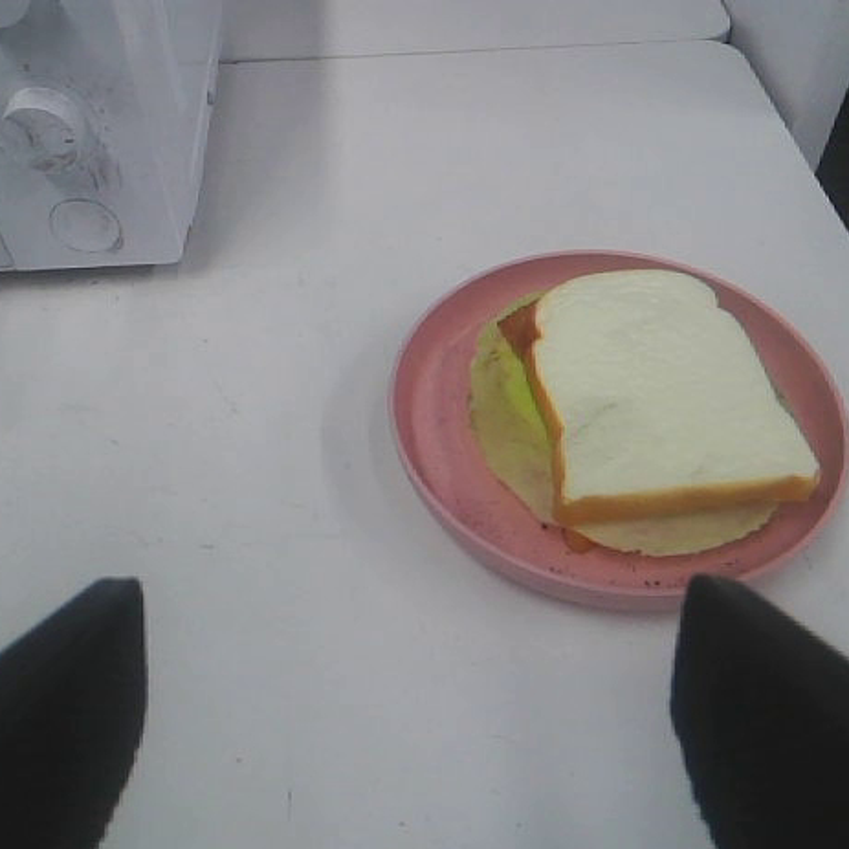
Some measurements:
Operator: What's the round button at (85, 224)'s width, in m?
Robot: 0.036
Operator: Can the hand, opened 0.1 m, get around the pink plate? Yes or no?
Robot: No
Operator: Where along the depth axis is the white sliced-bread sandwich, counting from the camera, in m?
Robot: 0.399
Operator: I need the width of the white sliced-bread sandwich. [m]
Robot: 0.104
